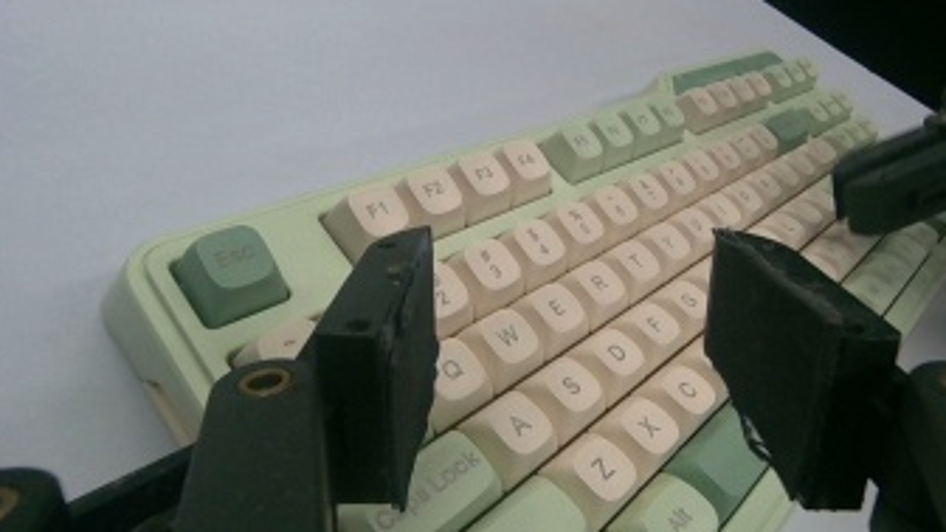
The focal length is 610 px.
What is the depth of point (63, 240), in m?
0.165
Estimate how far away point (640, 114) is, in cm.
23.7
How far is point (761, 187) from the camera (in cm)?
24.5
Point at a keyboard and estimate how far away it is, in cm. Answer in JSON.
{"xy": [598, 496], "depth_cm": 13.1}
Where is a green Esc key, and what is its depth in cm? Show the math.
Position in the image: (232, 285)
Endpoints: (185, 296), (271, 254)
Size in pixels = sqrt((271 - 185)^2 + (296 - 254)^2) = 96 px
Real size ≈ 2.0 cm
Depth = focal length * real size / size in pixels = 610 * 2.0 / 96 = 12.7 cm
